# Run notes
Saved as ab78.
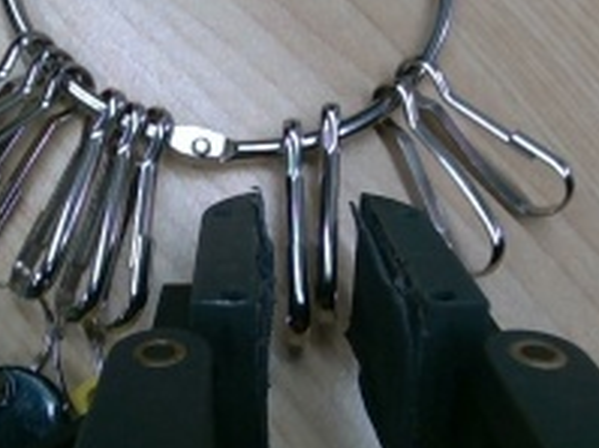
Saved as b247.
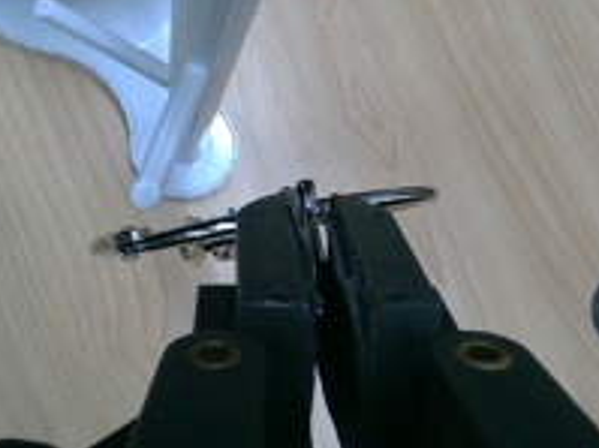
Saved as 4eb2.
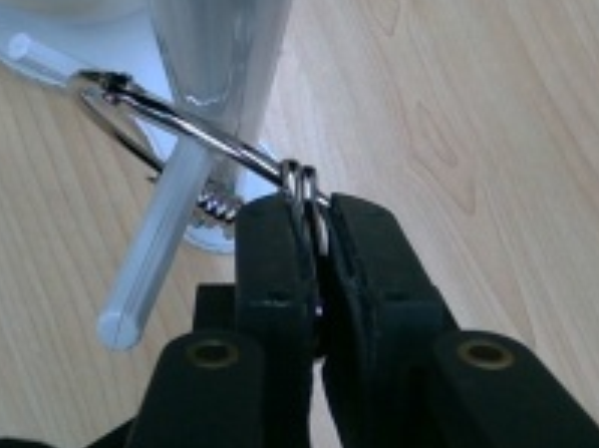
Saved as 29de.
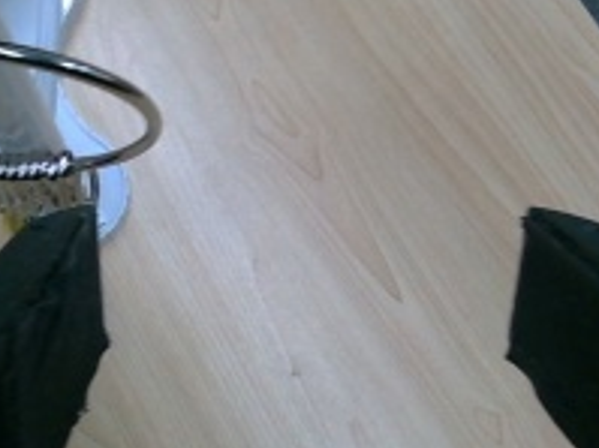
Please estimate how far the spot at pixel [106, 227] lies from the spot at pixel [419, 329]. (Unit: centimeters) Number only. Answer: 15.8
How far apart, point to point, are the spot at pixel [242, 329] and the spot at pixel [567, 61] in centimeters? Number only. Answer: 23.2
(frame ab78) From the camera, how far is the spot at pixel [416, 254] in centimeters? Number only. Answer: 8.2
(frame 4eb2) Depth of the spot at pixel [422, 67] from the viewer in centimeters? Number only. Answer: 33.3
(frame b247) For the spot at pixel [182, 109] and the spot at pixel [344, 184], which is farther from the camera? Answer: spot at pixel [344, 184]
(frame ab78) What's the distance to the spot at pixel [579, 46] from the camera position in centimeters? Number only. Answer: 13.8
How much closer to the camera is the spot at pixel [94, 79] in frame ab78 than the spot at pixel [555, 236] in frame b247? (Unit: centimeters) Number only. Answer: 28.8
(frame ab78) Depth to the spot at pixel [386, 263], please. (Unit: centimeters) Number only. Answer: 8.4
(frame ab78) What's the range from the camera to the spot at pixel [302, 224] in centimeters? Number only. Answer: 11.1
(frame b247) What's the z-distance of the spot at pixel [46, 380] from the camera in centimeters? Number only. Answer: 33.9
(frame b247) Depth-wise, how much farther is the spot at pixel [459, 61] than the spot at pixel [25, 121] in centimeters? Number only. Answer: 5.5
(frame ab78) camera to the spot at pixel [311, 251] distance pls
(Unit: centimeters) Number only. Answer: 10.7
